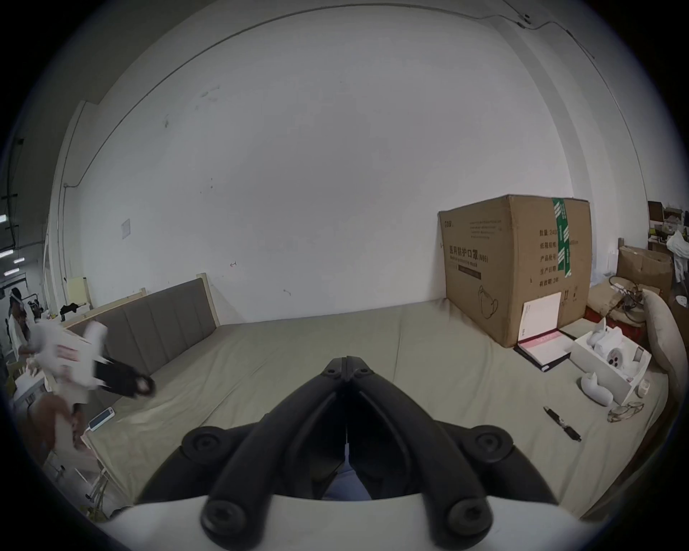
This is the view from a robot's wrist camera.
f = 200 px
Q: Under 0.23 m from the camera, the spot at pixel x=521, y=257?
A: no
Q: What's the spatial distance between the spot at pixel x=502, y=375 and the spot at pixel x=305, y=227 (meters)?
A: roughly 1.097 m
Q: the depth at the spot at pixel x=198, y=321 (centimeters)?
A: roughly 104.1 cm
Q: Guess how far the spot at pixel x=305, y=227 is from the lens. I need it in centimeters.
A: roughly 110.3 cm
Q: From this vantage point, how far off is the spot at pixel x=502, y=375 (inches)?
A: roughly 16.1 in
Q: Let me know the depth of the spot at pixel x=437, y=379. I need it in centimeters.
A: roughly 48.1 cm
